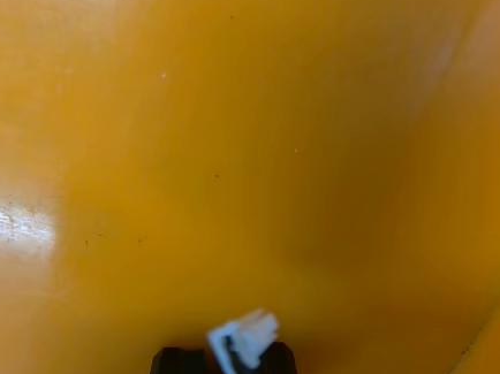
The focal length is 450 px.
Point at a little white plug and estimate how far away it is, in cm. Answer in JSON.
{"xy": [244, 335], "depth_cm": 9.7}
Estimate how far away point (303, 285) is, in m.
0.096
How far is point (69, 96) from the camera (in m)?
0.077
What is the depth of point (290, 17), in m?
0.076
